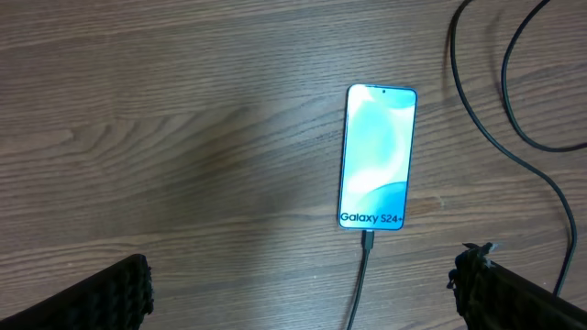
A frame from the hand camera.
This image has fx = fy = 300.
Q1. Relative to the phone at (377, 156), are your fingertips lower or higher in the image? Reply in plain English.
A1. In the image, the fingertips appear lower than the phone at (377, 156).

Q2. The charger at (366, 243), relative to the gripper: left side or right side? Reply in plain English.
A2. Relative to the end effector, the charger at (366, 243) falls on the right.

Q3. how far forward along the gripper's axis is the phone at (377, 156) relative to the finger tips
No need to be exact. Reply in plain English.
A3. Looking down the gripper's axis, the fingertips are behind the phone at (377, 156) by 23 centimeters.

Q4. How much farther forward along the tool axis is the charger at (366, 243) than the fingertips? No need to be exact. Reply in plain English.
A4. The approach depth from the fingertips to the charger at (366, 243) is about 20 centimeters.

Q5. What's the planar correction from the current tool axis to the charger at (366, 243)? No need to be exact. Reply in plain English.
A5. In the tool frame, pointing the fingers straight at the charger at (366, 243) calls for a shift of 8 centimeters to the right and 16 centimeters down.

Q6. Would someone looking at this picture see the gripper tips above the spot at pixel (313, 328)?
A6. Yes.

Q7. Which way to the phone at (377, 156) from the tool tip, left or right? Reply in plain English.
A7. Measured against the claw, the phone at (377, 156) lies right.

